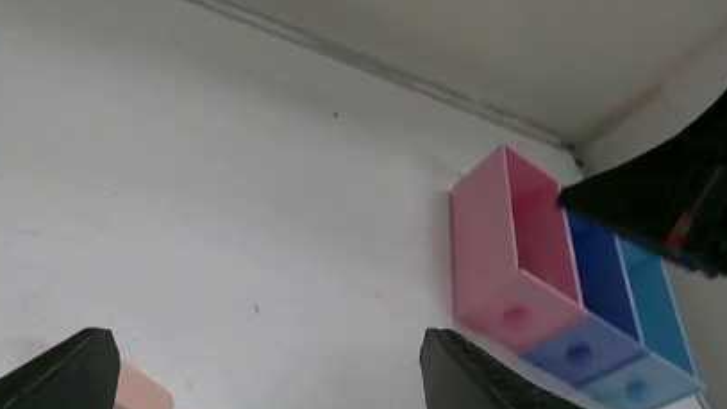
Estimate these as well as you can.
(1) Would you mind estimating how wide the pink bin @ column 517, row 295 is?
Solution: 10 centimeters
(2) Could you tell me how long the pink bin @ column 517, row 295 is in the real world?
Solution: 18 centimeters or so.
